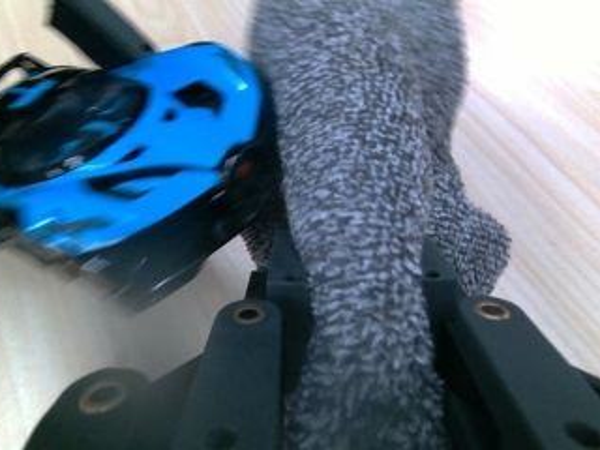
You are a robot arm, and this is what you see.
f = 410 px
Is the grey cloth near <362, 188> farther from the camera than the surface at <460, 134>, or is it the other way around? The surface at <460, 134>
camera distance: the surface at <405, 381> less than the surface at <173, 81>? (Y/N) Y
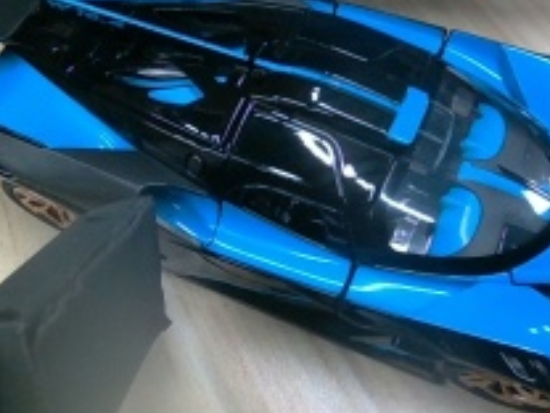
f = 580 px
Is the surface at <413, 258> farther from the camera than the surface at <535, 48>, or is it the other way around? The surface at <535, 48>
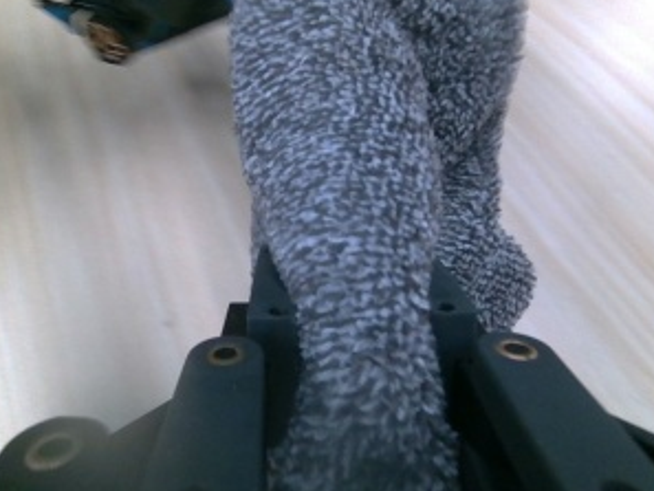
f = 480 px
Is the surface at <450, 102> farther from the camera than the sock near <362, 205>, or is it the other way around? The surface at <450, 102>
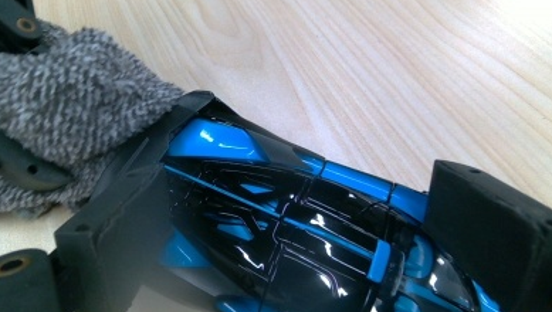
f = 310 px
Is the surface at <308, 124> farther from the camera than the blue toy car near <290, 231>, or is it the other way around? The surface at <308, 124>
